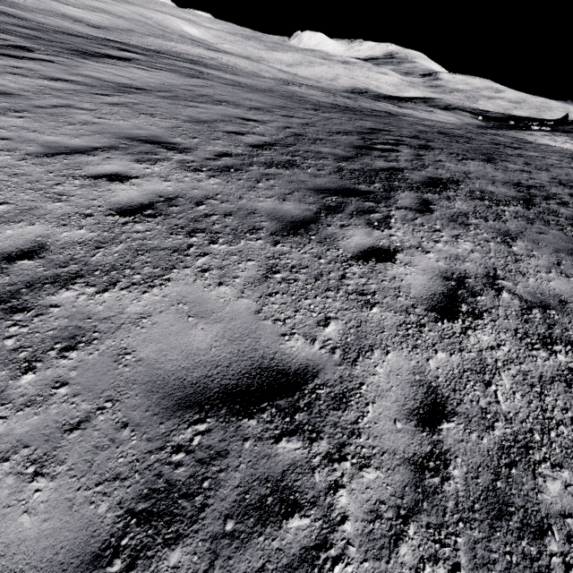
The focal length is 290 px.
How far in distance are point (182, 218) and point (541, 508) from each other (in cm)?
437

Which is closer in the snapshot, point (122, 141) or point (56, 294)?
point (56, 294)

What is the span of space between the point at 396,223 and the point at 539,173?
879 centimetres

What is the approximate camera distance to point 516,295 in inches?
137

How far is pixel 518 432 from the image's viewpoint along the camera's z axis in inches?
87.7

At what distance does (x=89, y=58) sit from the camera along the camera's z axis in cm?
1191

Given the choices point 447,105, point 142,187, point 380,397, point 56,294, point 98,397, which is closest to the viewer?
point 98,397

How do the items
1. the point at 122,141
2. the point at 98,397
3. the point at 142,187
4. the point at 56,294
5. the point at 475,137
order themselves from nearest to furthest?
the point at 98,397, the point at 56,294, the point at 142,187, the point at 122,141, the point at 475,137

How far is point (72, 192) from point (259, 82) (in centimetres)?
1852

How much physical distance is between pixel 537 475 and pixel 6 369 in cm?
386

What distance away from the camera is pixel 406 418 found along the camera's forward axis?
220cm

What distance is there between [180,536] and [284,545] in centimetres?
56

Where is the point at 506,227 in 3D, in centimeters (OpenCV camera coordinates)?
(376, -100, 490)

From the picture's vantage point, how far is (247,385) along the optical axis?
223 centimetres

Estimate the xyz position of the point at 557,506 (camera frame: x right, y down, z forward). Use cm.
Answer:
(178, 145, 189)

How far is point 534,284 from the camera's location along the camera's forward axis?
3689 millimetres

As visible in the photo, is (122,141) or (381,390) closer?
(381,390)

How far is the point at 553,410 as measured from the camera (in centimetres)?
240

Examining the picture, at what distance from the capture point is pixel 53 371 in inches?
83.0

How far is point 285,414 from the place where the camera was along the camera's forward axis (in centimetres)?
211

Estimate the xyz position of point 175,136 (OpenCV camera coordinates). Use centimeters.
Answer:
(-249, -335, 641)

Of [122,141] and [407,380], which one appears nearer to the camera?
[407,380]

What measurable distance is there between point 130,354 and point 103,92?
955cm
